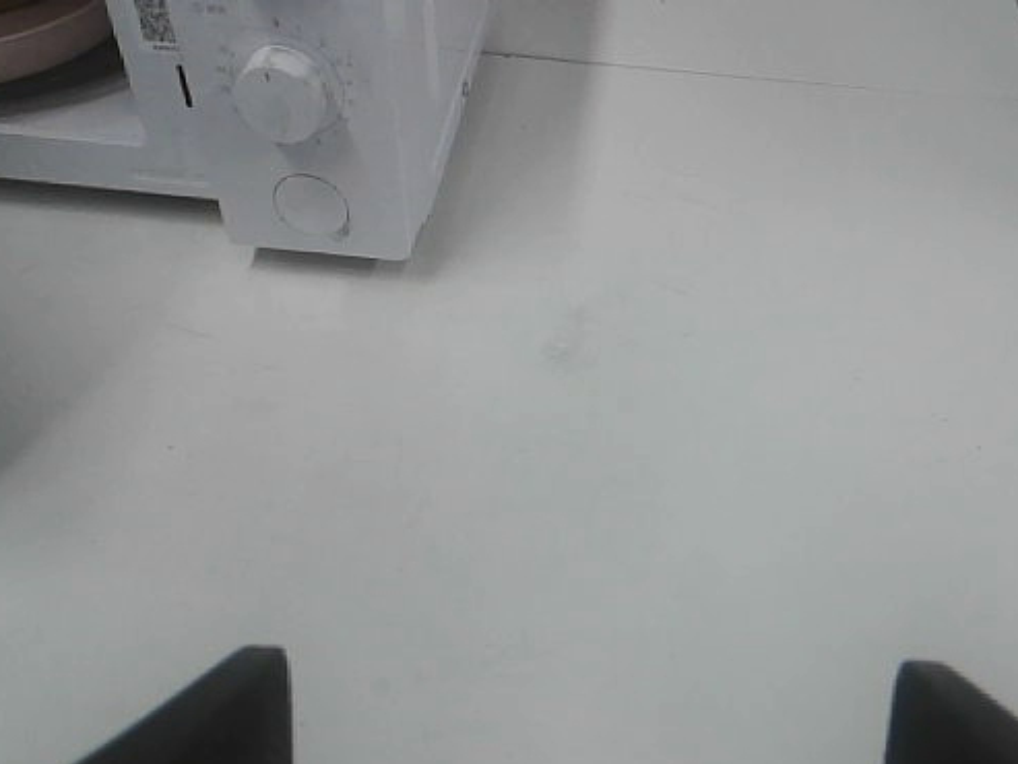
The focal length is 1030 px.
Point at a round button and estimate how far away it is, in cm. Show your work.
Pixel: (308, 205)
Edge pixels: (275, 204), (345, 204)
Apparent size = 345 - 275 = 70 px
Real size ≈ 3.4 cm
Distance from the camera = focal length × real size / apparent size = 1030 × 3.4 / 70 = 50.0 cm
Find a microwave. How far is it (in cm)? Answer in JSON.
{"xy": [308, 114], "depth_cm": 44.5}
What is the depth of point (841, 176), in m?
0.612
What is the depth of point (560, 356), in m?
0.502
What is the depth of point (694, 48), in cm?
69.9
